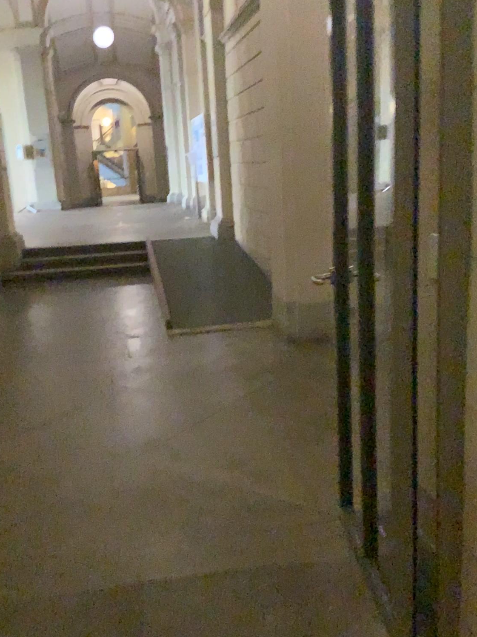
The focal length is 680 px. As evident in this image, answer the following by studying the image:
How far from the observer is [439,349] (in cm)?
224

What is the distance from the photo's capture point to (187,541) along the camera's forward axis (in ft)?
8.89

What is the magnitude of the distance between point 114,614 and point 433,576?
1065 mm

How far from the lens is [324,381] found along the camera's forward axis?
4559 millimetres

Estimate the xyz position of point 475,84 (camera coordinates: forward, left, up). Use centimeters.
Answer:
(158, -55, 54)

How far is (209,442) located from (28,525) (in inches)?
43.7

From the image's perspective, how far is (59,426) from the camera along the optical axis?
13.0ft

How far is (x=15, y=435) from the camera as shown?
3.85m

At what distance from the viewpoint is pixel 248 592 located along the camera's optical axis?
2377 millimetres

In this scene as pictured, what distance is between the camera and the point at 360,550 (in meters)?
2.55

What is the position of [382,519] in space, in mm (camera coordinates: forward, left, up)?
(2744, -578, -804)

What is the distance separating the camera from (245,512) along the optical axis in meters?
2.92

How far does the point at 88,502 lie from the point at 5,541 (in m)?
0.41

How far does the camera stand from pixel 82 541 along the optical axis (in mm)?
2739

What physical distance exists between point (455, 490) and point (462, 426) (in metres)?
0.35

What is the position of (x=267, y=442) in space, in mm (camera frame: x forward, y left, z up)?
(3651, -155, -663)
